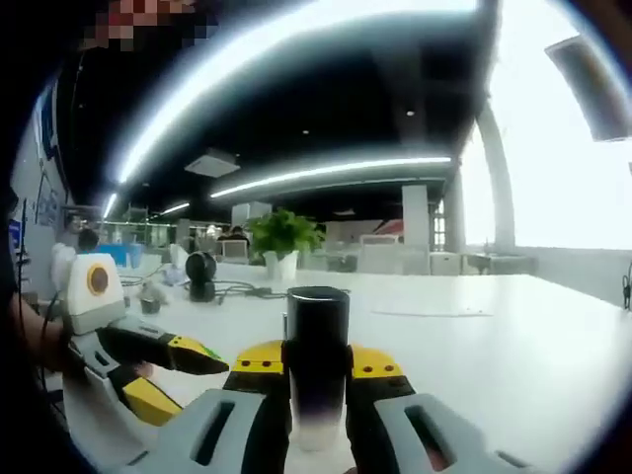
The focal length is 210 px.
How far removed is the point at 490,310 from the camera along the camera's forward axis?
1.119ft

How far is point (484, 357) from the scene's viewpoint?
0.18 metres

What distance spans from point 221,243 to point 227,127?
1.94 metres

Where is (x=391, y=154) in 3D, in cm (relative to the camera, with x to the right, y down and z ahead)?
(121.6, -163.4, 348.3)

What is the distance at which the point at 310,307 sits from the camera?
89 mm

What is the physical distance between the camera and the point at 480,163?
7.479ft

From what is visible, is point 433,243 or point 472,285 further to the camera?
point 433,243

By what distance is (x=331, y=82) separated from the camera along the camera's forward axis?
6.166ft

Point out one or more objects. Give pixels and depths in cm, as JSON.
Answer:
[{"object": "potted plant", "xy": [281, 237], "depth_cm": 83.8}, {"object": "cosmetic bottle", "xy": [317, 367], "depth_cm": 8.9}]

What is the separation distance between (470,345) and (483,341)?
27 mm

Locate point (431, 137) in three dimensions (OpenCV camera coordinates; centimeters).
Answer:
(174.5, -174.5, 282.9)

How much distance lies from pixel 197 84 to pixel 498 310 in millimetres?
3003

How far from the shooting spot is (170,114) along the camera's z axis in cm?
188.0

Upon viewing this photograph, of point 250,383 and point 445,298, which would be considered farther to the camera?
point 445,298

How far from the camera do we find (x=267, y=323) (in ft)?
1.30

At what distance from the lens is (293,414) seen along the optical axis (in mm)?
87

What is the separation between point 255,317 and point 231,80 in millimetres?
2542
